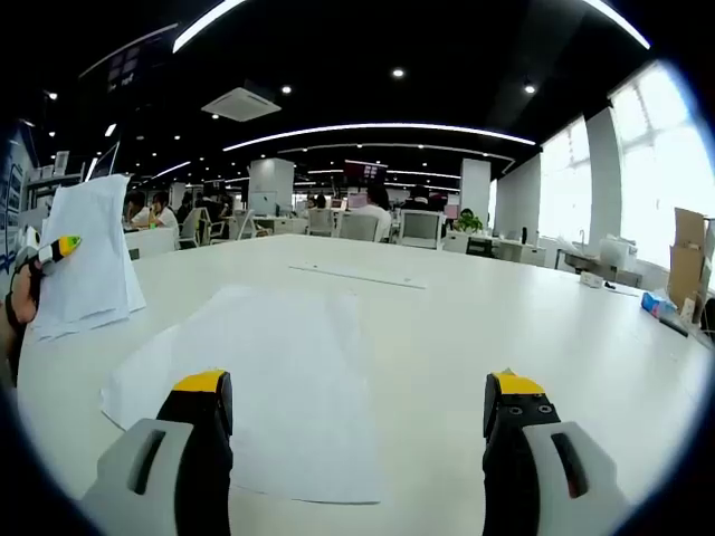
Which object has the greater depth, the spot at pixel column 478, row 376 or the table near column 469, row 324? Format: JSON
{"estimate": "table near column 469, row 324"}
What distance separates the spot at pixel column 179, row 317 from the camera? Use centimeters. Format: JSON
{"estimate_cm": 22.0}
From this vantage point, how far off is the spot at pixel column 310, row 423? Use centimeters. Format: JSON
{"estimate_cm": 12.2}
